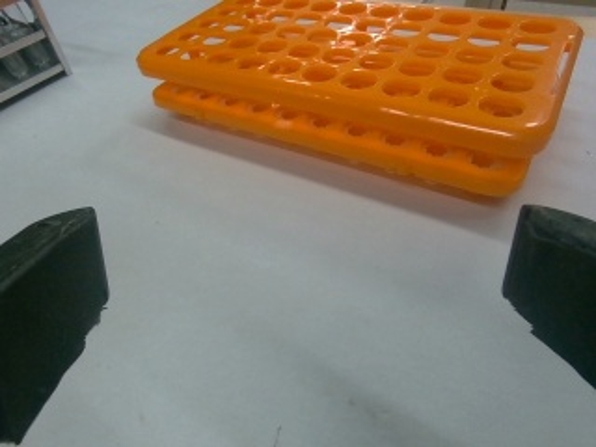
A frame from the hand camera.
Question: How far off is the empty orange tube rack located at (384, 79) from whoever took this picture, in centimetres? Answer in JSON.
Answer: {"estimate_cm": 20.7}

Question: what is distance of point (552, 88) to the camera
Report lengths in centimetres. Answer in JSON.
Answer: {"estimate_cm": 19.0}

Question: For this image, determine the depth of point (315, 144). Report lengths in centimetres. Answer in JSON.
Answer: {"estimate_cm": 23.0}

